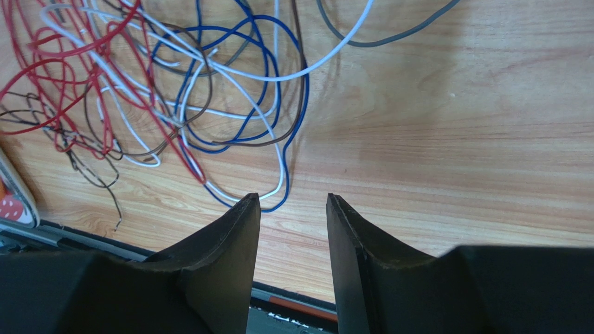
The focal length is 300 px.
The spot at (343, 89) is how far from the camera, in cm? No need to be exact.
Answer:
15
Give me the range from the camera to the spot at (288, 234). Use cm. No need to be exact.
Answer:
22
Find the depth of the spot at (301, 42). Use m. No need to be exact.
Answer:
0.15
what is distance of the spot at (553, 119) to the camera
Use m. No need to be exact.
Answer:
0.12
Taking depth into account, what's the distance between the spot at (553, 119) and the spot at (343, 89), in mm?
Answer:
89
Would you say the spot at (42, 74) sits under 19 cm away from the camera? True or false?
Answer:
false
